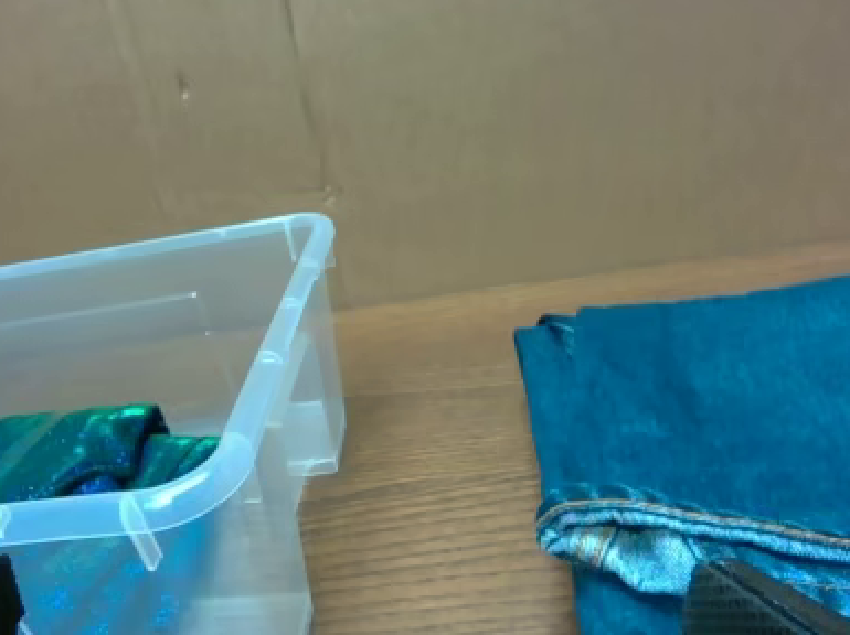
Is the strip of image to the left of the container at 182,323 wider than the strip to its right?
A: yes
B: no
B
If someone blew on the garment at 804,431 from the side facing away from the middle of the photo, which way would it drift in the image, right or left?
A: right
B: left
B
